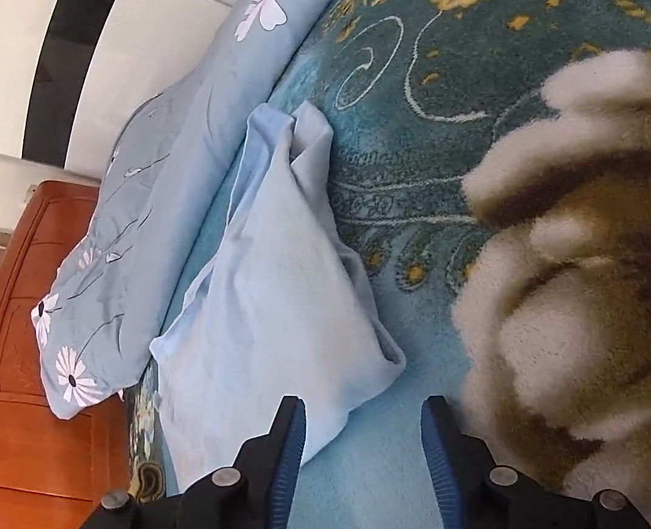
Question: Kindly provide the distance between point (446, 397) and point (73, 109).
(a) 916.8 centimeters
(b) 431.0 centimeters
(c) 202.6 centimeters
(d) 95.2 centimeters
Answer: (c) 202.6 centimeters

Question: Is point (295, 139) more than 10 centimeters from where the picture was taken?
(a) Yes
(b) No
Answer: (a) Yes

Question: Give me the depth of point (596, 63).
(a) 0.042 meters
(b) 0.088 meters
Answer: (b) 0.088 meters

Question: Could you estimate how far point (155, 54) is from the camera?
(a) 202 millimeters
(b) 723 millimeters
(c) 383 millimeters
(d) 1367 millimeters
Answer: (d) 1367 millimeters

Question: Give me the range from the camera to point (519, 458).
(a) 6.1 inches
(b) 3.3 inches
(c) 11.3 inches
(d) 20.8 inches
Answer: (b) 3.3 inches

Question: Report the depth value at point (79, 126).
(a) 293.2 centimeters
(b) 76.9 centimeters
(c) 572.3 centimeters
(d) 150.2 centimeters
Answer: (d) 150.2 centimeters

